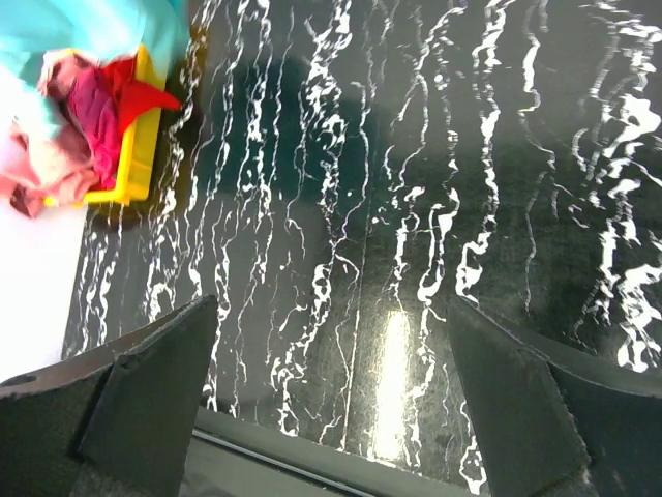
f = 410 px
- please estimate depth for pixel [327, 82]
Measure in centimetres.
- Approximately 52.6 cm.
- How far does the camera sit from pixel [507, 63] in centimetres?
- Approximately 41.5 cm.
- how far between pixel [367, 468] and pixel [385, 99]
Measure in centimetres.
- Approximately 41.2 cm.
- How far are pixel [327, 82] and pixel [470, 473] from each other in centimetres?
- Approximately 47.3 cm.
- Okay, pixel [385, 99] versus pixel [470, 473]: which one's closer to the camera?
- Pixel [470, 473].
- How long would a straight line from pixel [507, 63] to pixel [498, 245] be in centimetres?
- Approximately 19.1 cm.
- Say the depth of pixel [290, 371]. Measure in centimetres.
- Approximately 48.6 cm.
